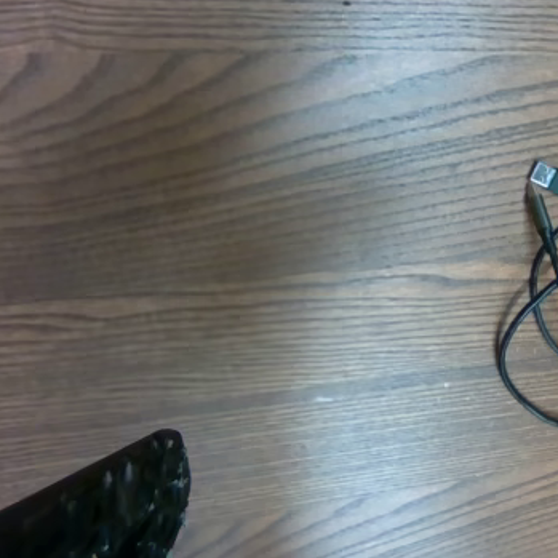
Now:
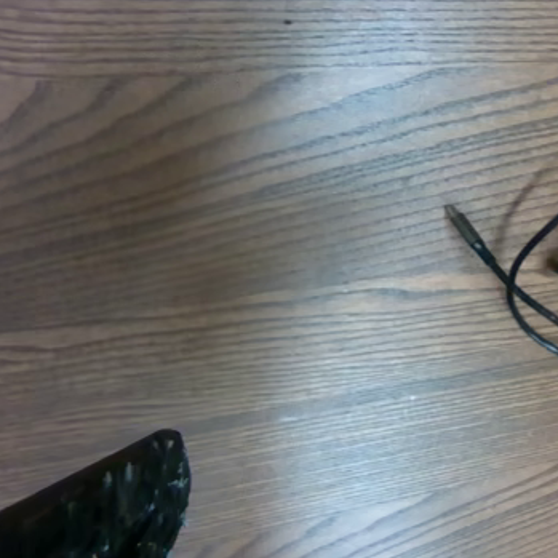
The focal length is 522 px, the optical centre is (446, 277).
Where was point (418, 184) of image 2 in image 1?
[465, 171]
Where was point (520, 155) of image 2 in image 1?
out of view
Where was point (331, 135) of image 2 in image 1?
[382, 118]
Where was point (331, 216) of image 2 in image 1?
[378, 200]
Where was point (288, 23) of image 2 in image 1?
[347, 4]
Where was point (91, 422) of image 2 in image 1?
[136, 392]
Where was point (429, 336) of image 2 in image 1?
[467, 324]
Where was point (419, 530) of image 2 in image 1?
[445, 516]
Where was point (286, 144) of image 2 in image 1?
[338, 126]
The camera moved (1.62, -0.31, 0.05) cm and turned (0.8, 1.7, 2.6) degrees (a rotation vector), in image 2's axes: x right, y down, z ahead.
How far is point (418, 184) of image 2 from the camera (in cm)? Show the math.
Same point in image 1: (465, 171)
Lens distortion: small
With the camera's turn undone = (465, 171) rotated by (-0.8, -1.7, -2.6) degrees = (445, 178)
Shift in x = 445 − 418 = 27 px
Pixels from centre = 445 − 446 = -1 px
Depth = (focal length × move right − pixels from centre × move ahead) / shift = (522 × 1.62 − (-1) × 0.05) / 27 = (845.64 − (-0.05)) / 27 = 845.69 / 27 = 31.3 cm
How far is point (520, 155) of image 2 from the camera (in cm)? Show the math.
Same point in image 1: out of view, so can't triangulate
Estimated depth ≈ 32.0 cm
